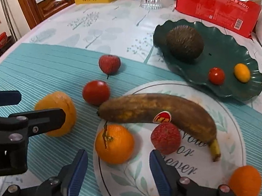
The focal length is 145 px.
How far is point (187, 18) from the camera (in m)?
0.33
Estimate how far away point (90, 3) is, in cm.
46.6
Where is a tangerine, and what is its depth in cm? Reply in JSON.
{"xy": [114, 144], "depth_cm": 13.2}
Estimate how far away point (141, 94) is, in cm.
16.2
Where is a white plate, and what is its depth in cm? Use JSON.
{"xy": [137, 189], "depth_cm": 13.9}
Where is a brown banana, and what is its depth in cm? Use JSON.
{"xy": [156, 109], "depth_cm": 15.1}
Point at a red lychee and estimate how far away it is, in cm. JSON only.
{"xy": [165, 138], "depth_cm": 13.7}
